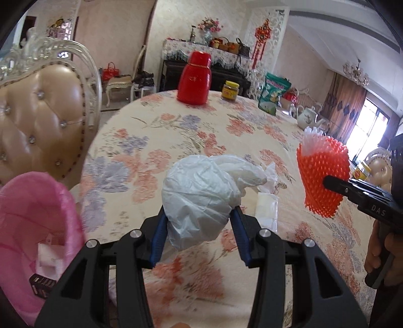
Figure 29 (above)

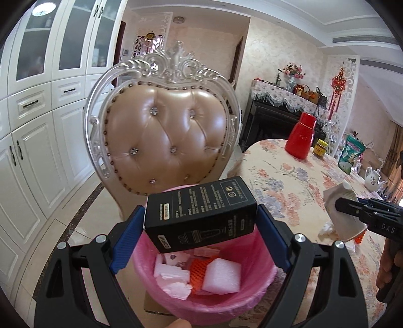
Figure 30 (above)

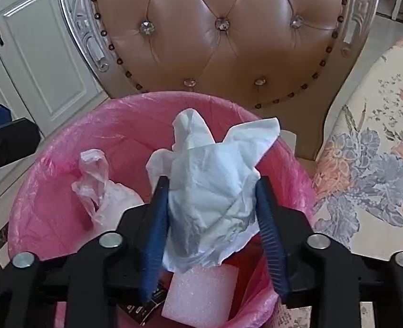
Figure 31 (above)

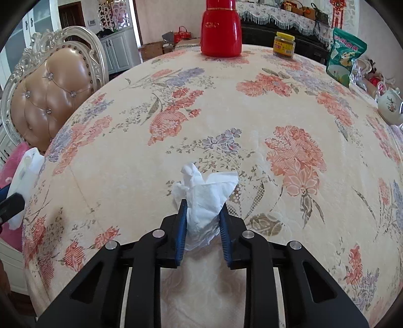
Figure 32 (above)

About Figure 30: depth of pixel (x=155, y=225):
9.8 cm
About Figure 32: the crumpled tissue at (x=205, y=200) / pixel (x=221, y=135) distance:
11.1 cm
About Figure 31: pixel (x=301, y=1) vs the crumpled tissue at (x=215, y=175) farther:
pixel (x=301, y=1)
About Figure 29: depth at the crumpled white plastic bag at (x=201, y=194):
10.1 cm
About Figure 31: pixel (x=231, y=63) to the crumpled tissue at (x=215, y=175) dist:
37.8 cm
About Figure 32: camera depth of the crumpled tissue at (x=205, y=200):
10.1 cm
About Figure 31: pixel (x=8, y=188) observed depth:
122.8 cm
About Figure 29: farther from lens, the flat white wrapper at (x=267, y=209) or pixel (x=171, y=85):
pixel (x=171, y=85)
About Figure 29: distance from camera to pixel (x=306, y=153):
16.5 cm
